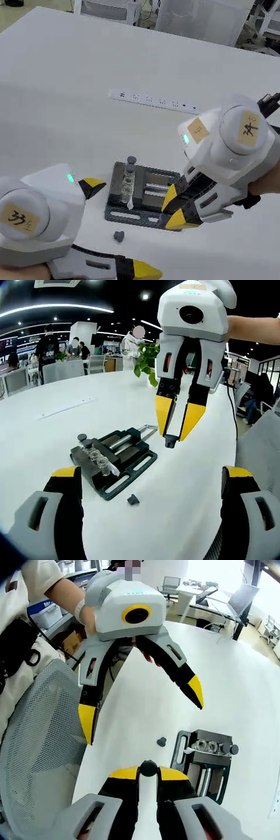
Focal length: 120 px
Not the pixel distance, the real one: how far is the rubber stopper @ (170, 443) from pixel (83, 415)? Use a full sentence. A string stretched from the rubber stopper @ (170, 443) to pixel (83, 415) would measure 14.3 inches.
Not the pixel distance, the real one: how far is pixel (186, 501) from pixel (101, 437)? Use a full sentence. A string stretched from pixel (186, 501) to pixel (101, 437) would measure 10.2 inches.
Not the pixel distance, the real one: how far is pixel (218, 373) from pixel (58, 445)? Use a full sentence. A string stretched from pixel (218, 373) to pixel (58, 445) would measure 14.4 inches.
Not the pixel distance, the real one: how far is pixel (56, 436) from pixel (229, 354)? Use a full sentence. A string stretched from pixel (56, 436) to pixel (229, 354) would measure 261.2 inches.
